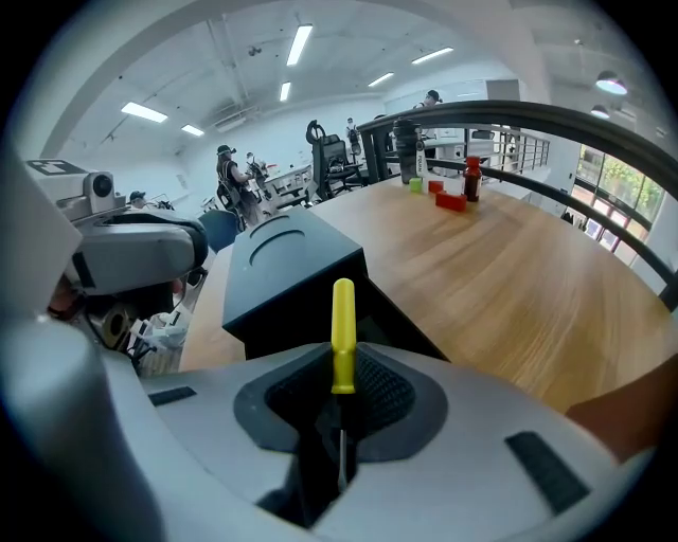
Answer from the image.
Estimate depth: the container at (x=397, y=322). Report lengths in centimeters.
12.5 cm.

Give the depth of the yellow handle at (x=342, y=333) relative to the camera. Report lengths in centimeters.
11.3 cm.

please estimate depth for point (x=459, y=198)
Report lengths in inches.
10.9 in.

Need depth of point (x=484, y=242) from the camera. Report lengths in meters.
0.208 m.

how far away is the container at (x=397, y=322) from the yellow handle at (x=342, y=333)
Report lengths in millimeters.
47 mm.

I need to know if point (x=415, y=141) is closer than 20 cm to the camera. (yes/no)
No.

